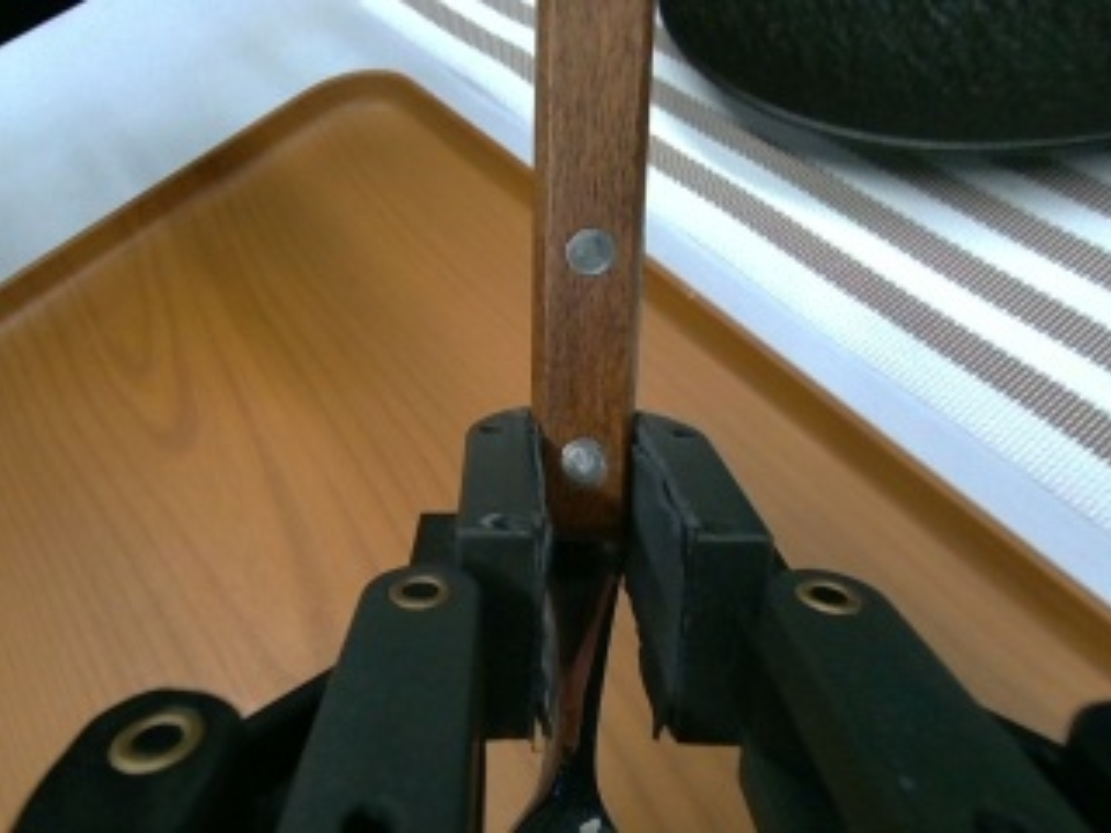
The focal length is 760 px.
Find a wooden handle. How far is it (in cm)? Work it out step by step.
Pixel: (612, 133)
Edges: (536, 265), (640, 270)
Apparent size = √((640 − 536)² + (270 − 265)²) = 104 px
Actual size ≈ 1.1 cm
Distance from the camera = focal length × actual size / apparent size = 760 × 1.1 / 104 = 8.0 cm
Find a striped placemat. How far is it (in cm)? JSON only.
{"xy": [1001, 296], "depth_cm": 20.6}
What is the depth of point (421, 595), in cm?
6.9
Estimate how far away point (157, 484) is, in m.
0.231
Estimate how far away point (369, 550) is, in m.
0.203
